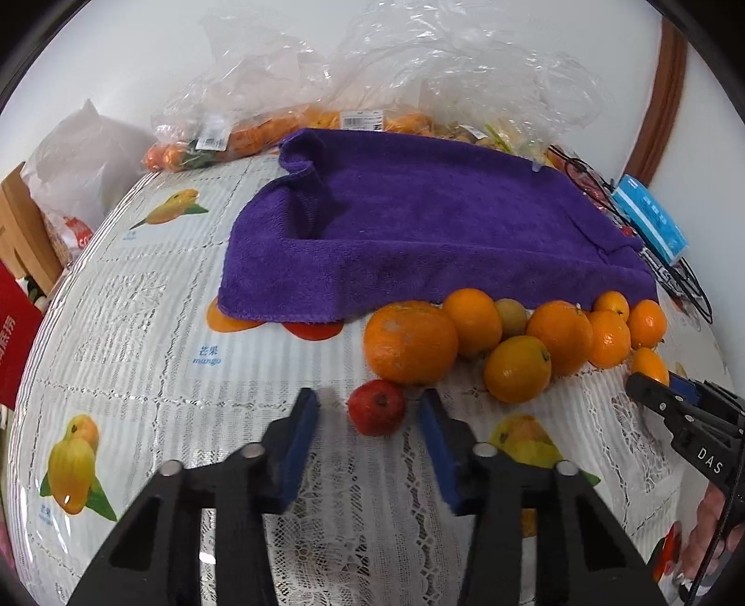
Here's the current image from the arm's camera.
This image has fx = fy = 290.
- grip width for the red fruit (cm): 2.4
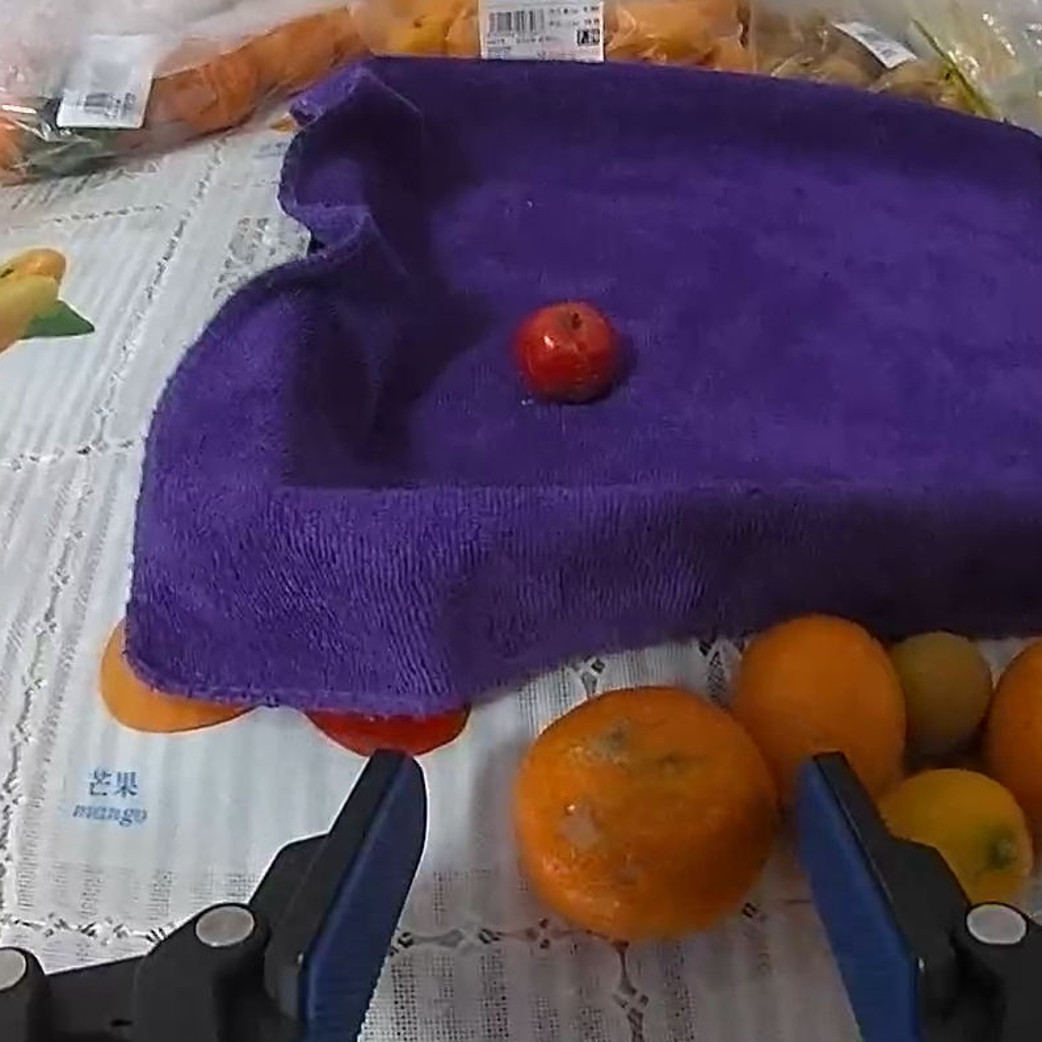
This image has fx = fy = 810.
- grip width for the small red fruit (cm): 2.7
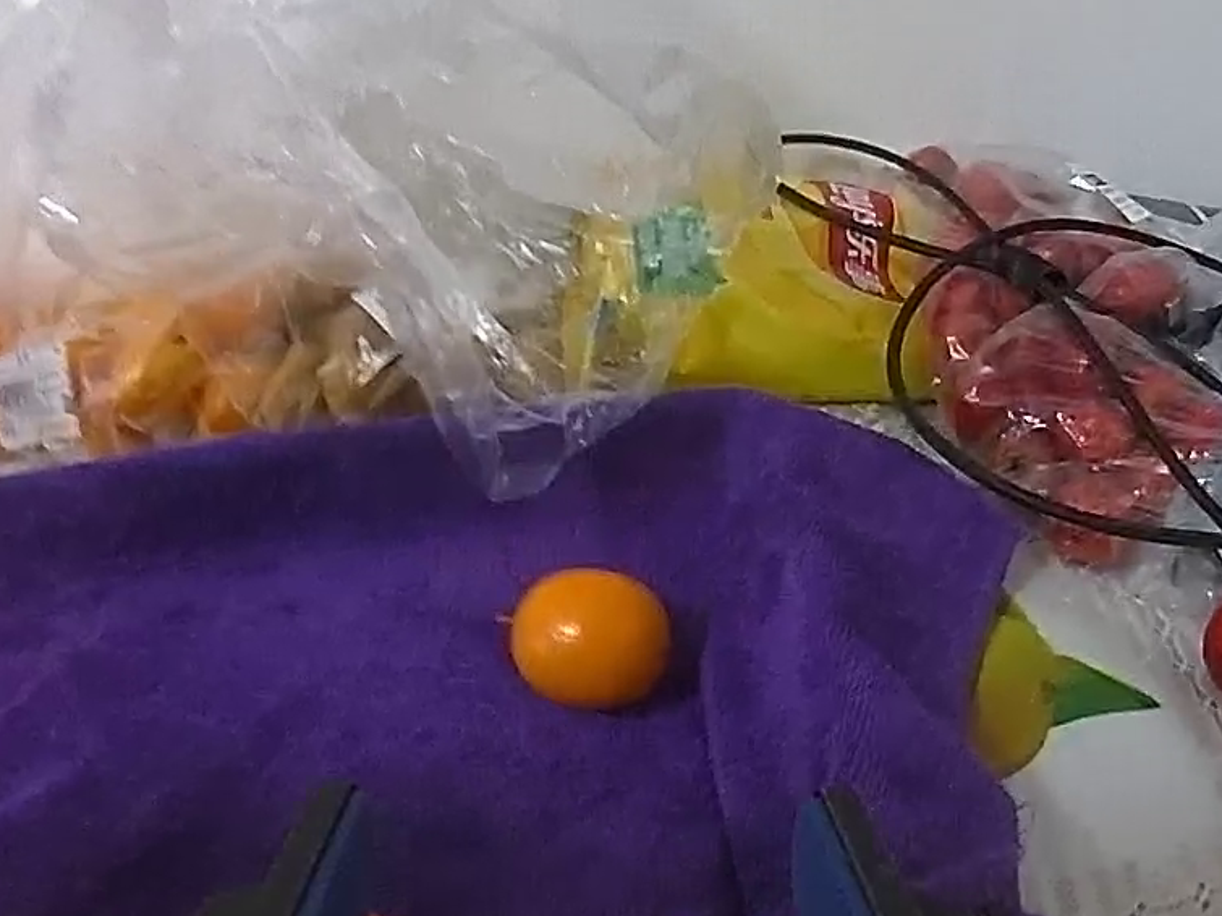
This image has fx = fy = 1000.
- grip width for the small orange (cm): 3.7
